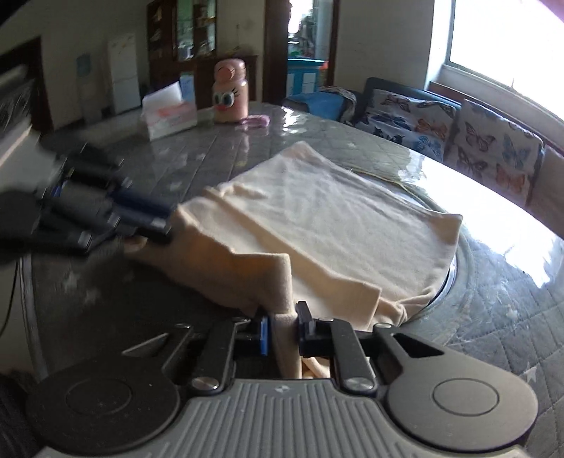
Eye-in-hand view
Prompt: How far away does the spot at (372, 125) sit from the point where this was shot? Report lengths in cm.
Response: around 146.2 cm

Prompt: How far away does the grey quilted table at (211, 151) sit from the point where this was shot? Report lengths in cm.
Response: around 43.3 cm

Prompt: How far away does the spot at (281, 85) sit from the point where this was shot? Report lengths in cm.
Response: around 250.0 cm

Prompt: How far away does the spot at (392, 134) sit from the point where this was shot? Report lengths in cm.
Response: around 139.8 cm

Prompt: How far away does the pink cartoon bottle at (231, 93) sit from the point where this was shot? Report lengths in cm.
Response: around 50.5 cm

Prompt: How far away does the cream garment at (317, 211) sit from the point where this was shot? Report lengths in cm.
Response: around 30.9 cm

